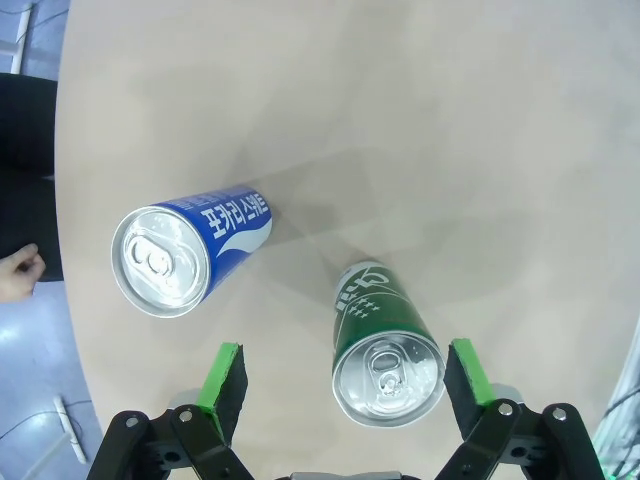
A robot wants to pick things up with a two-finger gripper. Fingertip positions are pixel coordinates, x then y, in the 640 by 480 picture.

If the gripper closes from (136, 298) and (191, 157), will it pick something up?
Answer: Yes

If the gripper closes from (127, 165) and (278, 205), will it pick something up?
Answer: No

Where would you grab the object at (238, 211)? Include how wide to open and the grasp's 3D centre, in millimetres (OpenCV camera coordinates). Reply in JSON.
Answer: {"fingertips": [[154, 186], [215, 311]], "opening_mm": 74, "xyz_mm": [-70, 1, 181]}

